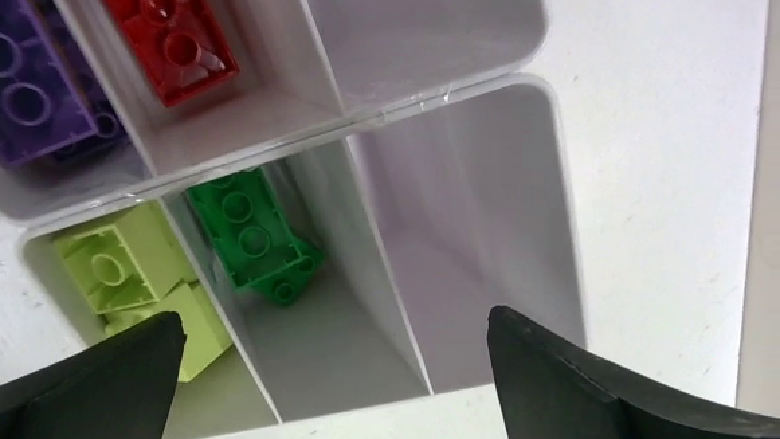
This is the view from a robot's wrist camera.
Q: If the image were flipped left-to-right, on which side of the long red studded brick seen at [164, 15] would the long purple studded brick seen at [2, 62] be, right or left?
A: Right.
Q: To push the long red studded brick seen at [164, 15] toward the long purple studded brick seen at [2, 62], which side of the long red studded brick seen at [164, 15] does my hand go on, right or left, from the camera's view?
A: Right.
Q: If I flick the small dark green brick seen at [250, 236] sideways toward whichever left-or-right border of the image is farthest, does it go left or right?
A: Right.
